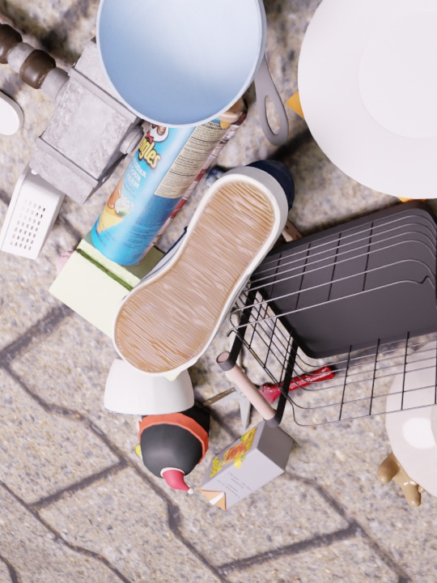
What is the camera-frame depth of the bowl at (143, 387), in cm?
95.3
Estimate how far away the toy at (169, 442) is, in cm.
99.3
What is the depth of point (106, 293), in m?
0.84
